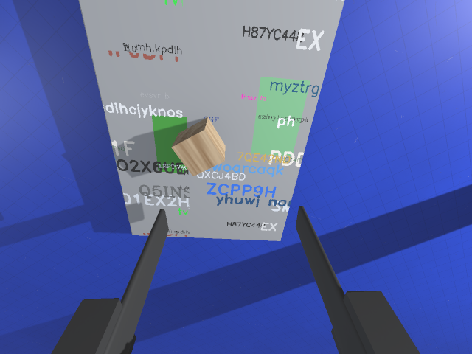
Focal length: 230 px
### how far ahead along the gripper direction is the block
Measure in cm. Format: JSON
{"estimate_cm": 3.0}

### State the lateral offset of the book with respect to the gripper tips. Measure in cm. Format: JSON Count right as positive.
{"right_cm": -0.8}

### Relative to my fingertips, how far to the side is the block in cm? Format: JSON Use signs: + is right.
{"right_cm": -2.1}

### Distance the end effector must still advance to draw even with the book in cm? Format: JSON
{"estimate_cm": 5.5}

